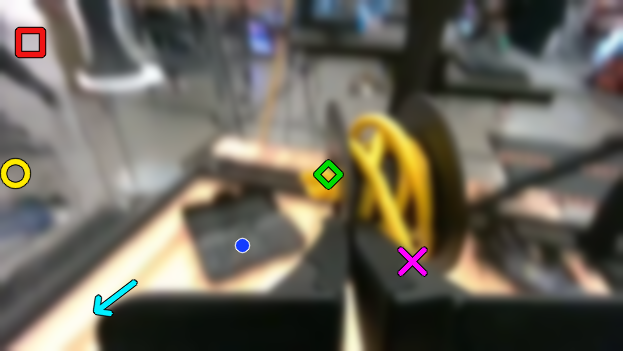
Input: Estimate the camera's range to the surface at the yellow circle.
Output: 2.075 m
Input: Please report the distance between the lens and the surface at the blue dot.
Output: 0.482 m
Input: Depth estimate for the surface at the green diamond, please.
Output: 0.117 m
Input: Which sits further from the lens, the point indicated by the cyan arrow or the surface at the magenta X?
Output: The point indicated by the cyan arrow
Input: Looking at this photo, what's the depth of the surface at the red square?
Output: 3.606 m
